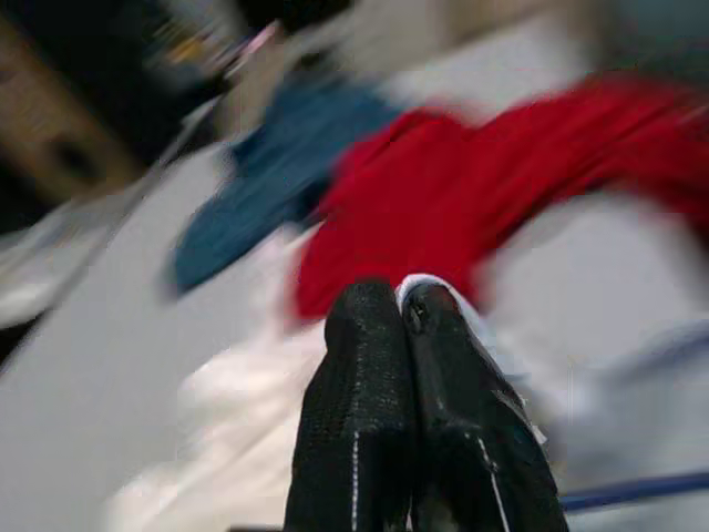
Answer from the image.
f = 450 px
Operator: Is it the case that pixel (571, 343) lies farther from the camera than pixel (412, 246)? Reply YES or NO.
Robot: NO
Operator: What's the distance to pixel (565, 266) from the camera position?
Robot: approx. 32 centimeters
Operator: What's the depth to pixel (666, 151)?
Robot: approx. 31 centimeters
